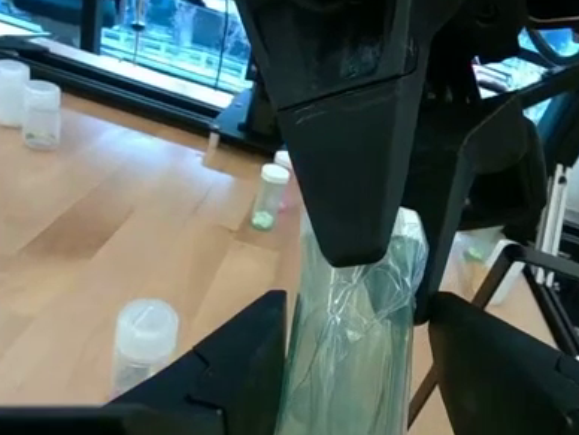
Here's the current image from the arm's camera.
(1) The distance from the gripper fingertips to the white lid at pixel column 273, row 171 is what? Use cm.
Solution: 37.0
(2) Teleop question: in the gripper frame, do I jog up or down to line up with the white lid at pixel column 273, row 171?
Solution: down
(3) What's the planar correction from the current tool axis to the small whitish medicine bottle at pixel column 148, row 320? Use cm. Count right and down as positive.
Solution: (-10.1, 7.8)
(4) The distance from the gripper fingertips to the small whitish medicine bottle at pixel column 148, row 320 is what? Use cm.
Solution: 18.3
